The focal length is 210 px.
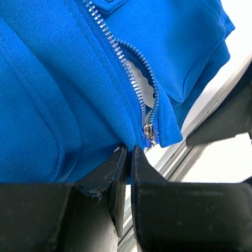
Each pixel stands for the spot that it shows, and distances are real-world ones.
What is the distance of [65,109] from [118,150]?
0.041 m

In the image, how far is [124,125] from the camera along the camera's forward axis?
130 mm

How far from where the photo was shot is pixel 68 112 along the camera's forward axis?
0.127 m

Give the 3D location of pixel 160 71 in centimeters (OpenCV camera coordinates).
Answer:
(3.3, -5.2, 19.8)

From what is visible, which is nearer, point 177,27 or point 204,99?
point 177,27

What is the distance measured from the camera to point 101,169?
9.8 cm

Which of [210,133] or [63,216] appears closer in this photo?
[63,216]

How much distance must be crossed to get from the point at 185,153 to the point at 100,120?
0.169 m

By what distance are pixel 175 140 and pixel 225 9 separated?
0.285 metres

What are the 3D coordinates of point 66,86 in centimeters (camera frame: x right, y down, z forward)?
(-3.5, -2.3, 12.5)

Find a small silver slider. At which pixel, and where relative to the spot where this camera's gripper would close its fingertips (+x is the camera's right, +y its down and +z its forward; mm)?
(149, 134), offset (15, -12, 3)

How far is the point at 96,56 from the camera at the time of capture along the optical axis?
0.387ft

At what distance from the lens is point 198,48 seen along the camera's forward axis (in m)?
0.228

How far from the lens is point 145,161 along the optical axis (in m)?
0.110

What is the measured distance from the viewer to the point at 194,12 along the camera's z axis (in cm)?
22.8

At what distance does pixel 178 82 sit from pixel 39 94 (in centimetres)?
14.0

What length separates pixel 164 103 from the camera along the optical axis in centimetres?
15.7

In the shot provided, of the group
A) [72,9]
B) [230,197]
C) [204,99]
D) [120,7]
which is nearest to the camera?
[230,197]
